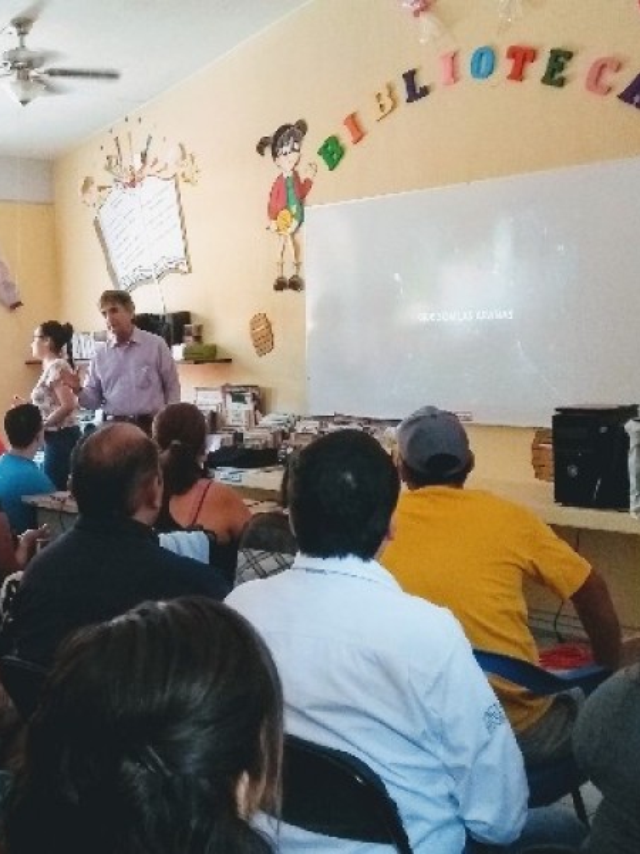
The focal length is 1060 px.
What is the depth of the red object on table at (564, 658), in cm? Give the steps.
Endpoints: (539, 661), (593, 653)
Physical size ≈ 13.6 cm
Size in the image = √((593 - 539)² + (661 - 653)²) = 55 px
Distance from the camera = focal length · physical size / size in the image = 1060 · 13.6 / 55 = 262.1 cm
